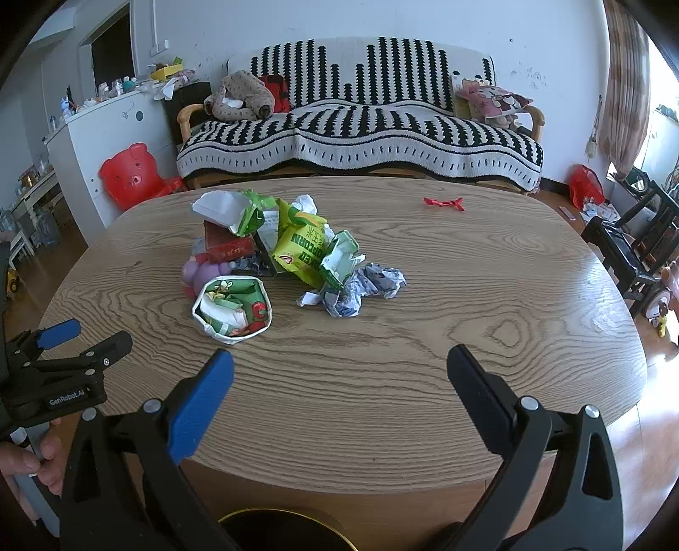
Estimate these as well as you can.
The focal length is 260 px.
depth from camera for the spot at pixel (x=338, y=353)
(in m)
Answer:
0.246
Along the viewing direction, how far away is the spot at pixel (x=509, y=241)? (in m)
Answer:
0.363
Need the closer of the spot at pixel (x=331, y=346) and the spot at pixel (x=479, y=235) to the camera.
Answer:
spot at pixel (x=331, y=346)
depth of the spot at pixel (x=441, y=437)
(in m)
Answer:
0.178
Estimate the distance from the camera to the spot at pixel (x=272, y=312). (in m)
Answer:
0.284
